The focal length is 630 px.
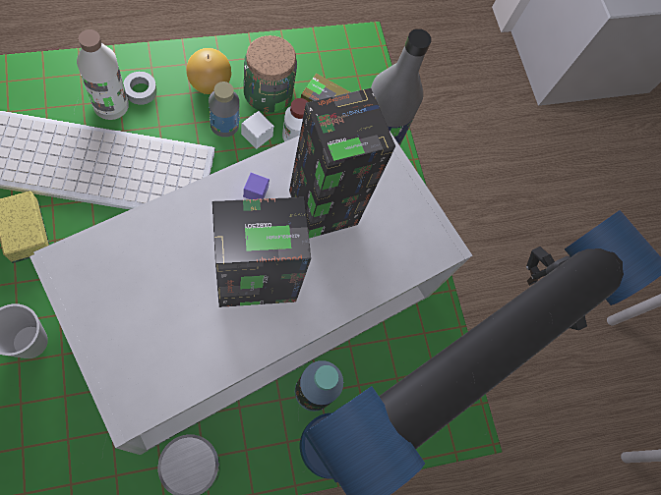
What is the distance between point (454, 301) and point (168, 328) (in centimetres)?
47.6

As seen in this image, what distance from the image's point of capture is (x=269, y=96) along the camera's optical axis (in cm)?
102.8

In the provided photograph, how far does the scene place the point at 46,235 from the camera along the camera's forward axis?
0.942m

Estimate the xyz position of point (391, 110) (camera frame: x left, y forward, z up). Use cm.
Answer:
(-8.7, 89.0, 19.4)

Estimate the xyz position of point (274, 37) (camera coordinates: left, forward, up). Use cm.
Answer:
(9.0, 100.8, 33.9)

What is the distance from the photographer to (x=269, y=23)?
2.070 m

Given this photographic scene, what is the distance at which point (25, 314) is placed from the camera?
85.2 cm

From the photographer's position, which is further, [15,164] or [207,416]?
[15,164]

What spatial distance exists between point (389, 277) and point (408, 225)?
0.078m

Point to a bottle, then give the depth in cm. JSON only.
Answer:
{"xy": [224, 110], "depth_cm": 98.1}

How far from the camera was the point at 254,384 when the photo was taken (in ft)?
2.963

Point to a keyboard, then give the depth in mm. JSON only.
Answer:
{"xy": [61, 158], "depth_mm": 976}

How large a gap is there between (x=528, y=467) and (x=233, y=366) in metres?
1.232

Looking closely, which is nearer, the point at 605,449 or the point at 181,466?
the point at 181,466

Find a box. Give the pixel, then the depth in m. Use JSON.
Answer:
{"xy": [260, 250], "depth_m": 0.611}

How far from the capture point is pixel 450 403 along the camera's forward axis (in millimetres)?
522

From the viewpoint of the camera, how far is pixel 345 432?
483mm

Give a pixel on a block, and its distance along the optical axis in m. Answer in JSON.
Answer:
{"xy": [257, 130], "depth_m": 1.021}

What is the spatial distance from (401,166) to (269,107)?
12.33 inches

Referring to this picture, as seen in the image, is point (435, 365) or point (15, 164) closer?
point (435, 365)

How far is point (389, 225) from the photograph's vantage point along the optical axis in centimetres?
82.0
